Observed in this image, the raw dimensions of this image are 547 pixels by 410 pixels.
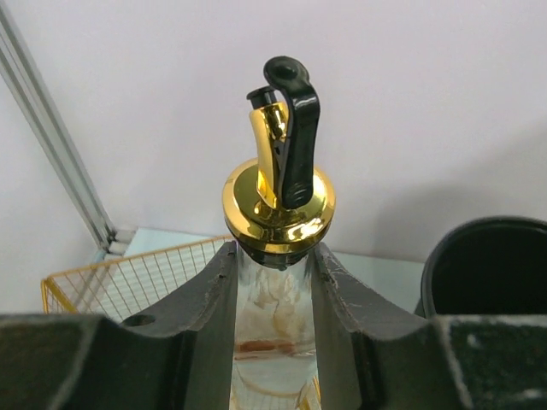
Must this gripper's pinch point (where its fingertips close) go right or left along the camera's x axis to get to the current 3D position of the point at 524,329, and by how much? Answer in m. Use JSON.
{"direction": "right", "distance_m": 0.021}

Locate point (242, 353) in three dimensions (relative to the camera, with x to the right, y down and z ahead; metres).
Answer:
(-0.012, 0.056, 0.139)

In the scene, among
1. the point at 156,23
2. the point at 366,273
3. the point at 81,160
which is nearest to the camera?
the point at 156,23

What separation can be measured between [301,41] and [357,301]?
0.40 metres

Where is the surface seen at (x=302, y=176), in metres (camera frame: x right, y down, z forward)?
(0.008, -0.008, 0.099)

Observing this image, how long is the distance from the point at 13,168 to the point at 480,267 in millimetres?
632

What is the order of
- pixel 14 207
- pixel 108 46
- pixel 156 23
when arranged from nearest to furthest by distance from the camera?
pixel 156 23, pixel 108 46, pixel 14 207

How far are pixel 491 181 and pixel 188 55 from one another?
46.2 cm

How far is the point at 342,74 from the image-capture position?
1.479 ft

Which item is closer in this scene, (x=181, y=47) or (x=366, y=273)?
(x=181, y=47)

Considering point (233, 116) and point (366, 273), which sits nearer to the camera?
point (233, 116)

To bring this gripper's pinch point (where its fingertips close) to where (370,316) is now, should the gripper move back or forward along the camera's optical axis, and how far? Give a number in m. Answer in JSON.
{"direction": "back", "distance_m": 0.073}

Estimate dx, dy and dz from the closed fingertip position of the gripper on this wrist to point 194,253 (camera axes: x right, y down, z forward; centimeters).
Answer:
(-15.1, 7.2, 55.4)

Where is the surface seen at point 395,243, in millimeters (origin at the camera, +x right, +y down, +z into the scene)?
(223, 71, 668)

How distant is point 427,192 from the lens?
569 mm

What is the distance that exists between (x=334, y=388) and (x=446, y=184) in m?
0.54

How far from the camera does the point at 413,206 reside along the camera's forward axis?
1.947 feet

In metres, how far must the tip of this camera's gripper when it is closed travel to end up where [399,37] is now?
0.36

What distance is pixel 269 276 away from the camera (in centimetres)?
12.4

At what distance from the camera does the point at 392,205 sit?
0.60 metres

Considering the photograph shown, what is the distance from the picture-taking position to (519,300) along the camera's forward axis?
0.45 metres

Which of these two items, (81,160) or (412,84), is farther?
(81,160)

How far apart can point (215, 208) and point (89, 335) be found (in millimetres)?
635

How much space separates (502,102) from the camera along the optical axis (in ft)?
1.46

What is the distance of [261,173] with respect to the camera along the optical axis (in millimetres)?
103

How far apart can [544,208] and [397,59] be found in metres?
0.35

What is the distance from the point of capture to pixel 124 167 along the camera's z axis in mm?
621
